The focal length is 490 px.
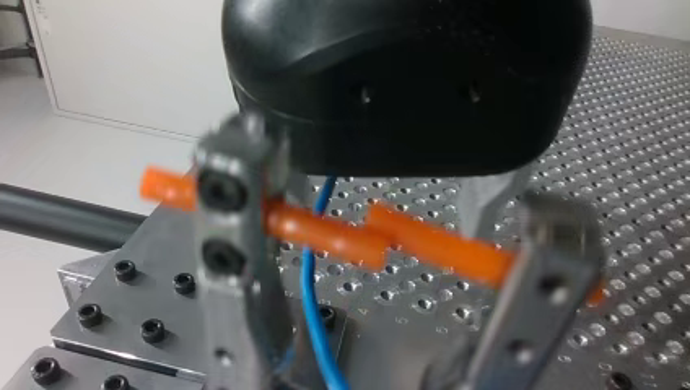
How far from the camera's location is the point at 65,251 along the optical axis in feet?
3.947

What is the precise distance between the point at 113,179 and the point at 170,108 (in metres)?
0.285

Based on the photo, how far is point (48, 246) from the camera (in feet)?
3.958

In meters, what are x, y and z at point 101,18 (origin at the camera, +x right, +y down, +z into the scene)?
(-0.698, -0.539, 1.392)

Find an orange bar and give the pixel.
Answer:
(391, 239)

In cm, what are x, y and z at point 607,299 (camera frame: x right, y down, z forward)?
(14.5, 5.1, 28.1)

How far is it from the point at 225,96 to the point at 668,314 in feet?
4.484

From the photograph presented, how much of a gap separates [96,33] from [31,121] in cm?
39.7

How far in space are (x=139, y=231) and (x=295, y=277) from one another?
9.2 cm

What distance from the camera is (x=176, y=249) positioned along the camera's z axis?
268 millimetres

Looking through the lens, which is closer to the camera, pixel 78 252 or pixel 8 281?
pixel 8 281

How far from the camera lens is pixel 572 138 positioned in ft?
1.429

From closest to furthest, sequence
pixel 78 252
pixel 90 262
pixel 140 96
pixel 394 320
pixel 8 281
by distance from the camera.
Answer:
pixel 394 320 → pixel 90 262 → pixel 8 281 → pixel 78 252 → pixel 140 96

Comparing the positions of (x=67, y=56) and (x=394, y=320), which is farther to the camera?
(x=67, y=56)

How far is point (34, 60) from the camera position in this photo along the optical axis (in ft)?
5.775

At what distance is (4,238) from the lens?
3.978 ft

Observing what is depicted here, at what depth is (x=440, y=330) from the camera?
247 millimetres

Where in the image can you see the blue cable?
[310, 299]

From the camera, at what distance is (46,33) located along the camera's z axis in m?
1.453
